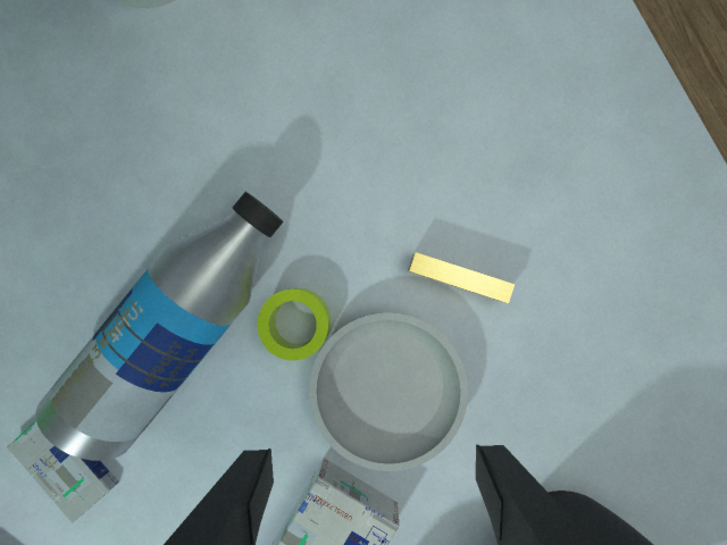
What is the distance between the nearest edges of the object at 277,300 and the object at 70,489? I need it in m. 0.150 m
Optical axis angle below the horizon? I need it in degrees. 88°
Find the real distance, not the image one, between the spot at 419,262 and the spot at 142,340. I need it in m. 0.173 m
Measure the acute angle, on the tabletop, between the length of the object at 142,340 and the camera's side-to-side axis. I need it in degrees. 50°
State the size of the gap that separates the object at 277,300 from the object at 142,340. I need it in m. 0.009 m
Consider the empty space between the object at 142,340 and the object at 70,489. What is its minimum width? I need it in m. 0.030 m
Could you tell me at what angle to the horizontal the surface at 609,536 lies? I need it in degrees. 88°
